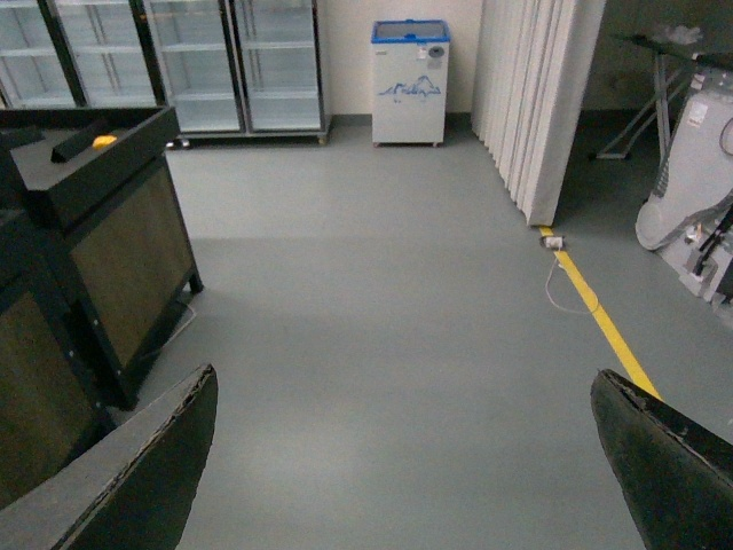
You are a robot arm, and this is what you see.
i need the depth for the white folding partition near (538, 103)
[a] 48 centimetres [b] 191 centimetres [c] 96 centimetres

b

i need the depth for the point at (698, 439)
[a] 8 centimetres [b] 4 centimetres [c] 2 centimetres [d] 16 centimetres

a

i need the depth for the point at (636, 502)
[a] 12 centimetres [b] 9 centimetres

b

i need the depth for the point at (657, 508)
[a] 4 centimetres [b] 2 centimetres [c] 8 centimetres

c

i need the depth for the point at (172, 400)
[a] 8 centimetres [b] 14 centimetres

a

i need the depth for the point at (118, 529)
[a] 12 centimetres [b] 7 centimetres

b

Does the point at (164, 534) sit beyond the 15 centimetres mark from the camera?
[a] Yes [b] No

b

